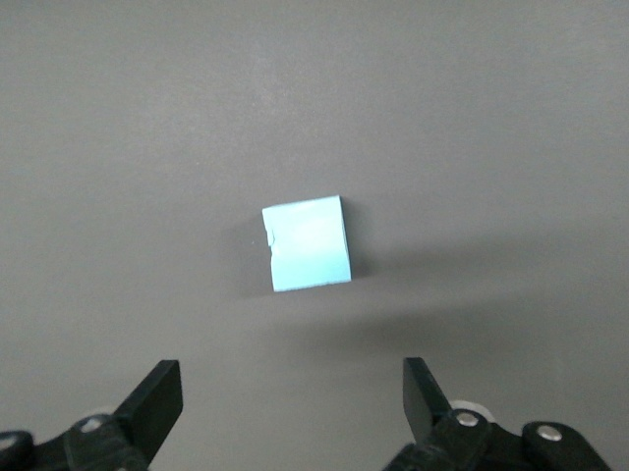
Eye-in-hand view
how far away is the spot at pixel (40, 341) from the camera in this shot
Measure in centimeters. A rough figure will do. About 36 cm.
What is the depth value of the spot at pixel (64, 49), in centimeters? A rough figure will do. About 32 cm.
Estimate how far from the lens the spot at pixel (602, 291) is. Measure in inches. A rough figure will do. About 13 in.
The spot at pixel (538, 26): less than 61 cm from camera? Yes.
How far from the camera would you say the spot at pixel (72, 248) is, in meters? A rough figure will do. About 0.34 m.
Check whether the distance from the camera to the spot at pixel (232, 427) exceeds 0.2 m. Yes.
